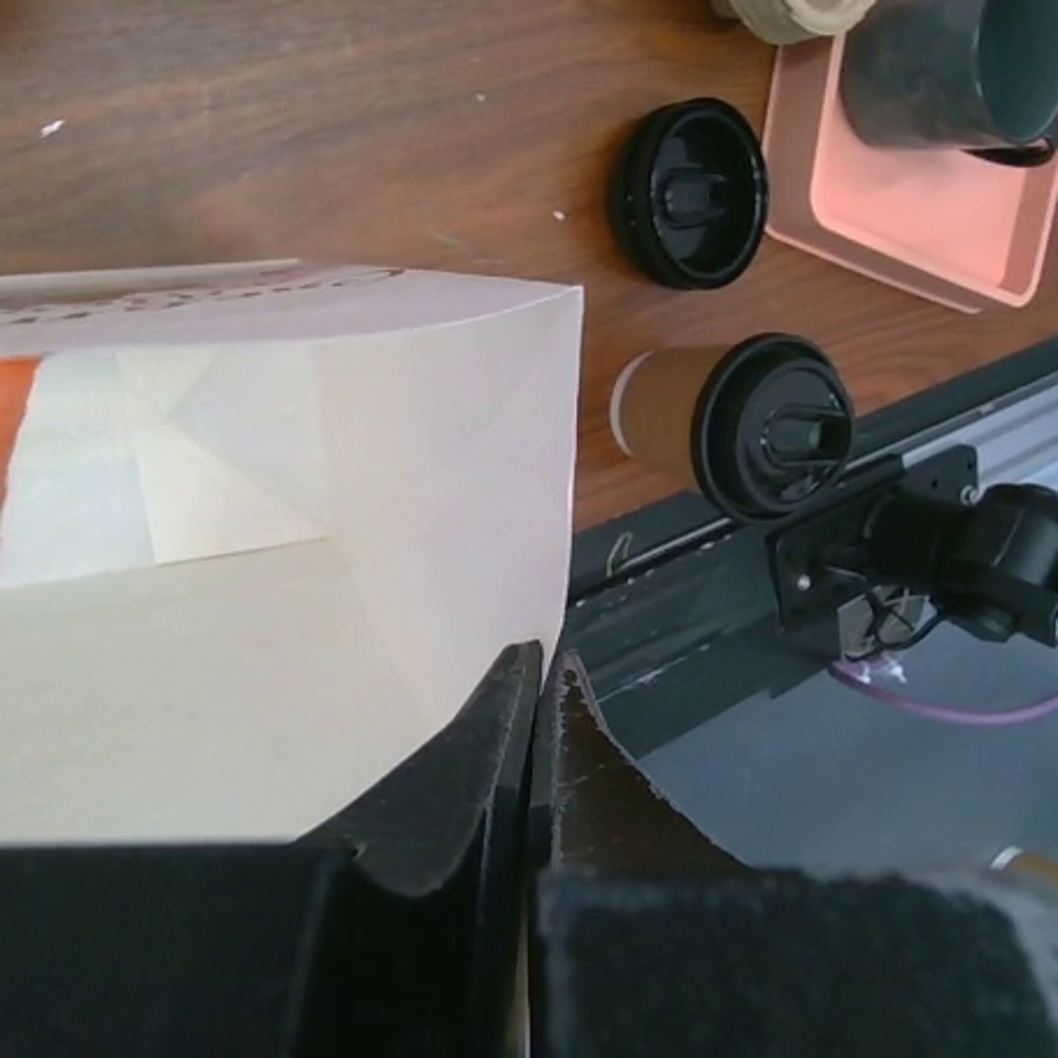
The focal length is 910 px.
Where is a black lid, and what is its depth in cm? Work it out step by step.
Pixel: (687, 196)
Edges: (689, 101), (689, 287)
Apparent span = 287 - 101 = 186 px
True span ≈ 8.6 cm
Depth = focal length * true span / apparent span = 910 * 8.6 / 186 = 42.1 cm
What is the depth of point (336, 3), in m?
0.36
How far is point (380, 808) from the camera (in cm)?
8.2
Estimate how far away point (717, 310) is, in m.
0.51
